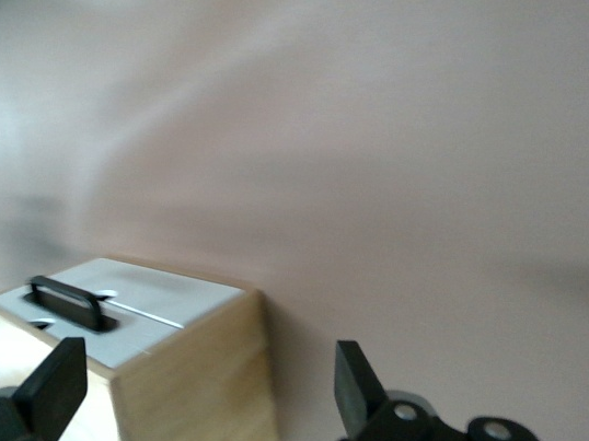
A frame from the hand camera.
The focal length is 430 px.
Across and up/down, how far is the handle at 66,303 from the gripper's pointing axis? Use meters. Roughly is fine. Move the gripper 0.19 m left and 0.11 m down.
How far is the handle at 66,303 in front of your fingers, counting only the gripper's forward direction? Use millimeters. 323 mm forward.
